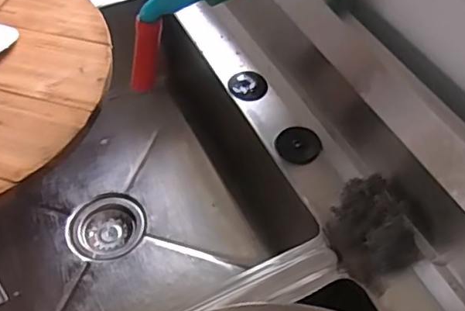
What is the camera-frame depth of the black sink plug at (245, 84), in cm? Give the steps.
Edge pixels: (227, 86), (268, 87)
Real span parallel to the image plane ≈ 5.7 cm
Apparent span = sqrt((268 - 227)^2 + (87 - 86)^2) = 41 px
Focal length ≈ 540 px
Depth = focal length * real span / apparent span = 540 * 5.7 / 41 = 75.1 cm
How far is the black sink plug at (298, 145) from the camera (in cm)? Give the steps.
Edge pixels: (274, 145), (322, 146)
Real span parallel to the image plane ≈ 6.0 cm
Apparent span = sqrt((322 - 274)^2 + (146 - 145)^2) = 48 px
Depth = focal length * real span / apparent span = 540 * 6.0 / 48 = 67.5 cm
